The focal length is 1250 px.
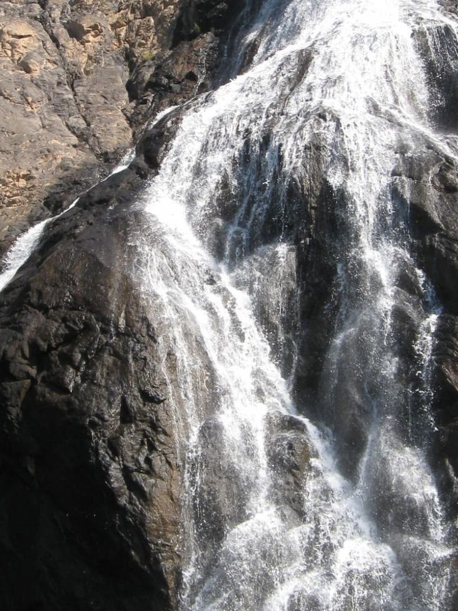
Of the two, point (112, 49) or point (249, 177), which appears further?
point (112, 49)

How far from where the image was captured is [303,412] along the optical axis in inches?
646

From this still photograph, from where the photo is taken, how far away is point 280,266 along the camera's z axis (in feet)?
57.2

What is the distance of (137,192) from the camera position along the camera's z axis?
753 inches

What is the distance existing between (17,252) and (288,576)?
7.64 metres

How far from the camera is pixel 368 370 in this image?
16249mm

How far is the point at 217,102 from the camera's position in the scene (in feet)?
69.1

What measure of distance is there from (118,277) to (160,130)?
5.47 metres

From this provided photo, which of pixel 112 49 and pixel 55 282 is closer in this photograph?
pixel 55 282

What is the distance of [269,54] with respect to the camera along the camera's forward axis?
2354 cm

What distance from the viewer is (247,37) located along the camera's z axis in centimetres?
2460

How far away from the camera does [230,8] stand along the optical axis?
25.9 metres

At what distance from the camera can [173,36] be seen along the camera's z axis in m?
26.2

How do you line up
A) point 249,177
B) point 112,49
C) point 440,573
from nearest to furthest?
point 440,573 < point 249,177 < point 112,49

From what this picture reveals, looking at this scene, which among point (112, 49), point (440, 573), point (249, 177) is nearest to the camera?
point (440, 573)

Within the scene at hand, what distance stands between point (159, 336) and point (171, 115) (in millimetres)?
6685

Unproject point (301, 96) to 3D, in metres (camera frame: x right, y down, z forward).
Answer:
(1.17, -3.35, 20.06)

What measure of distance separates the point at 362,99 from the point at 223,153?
231 centimetres

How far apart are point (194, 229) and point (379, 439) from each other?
4.65 m

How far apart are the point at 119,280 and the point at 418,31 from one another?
8047mm

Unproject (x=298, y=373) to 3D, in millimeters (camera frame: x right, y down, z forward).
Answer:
(902, 879, 16693)

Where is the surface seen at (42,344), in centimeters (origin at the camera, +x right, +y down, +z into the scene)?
(-229, 48, 1538)

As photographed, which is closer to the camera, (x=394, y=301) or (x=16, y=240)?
(x=394, y=301)
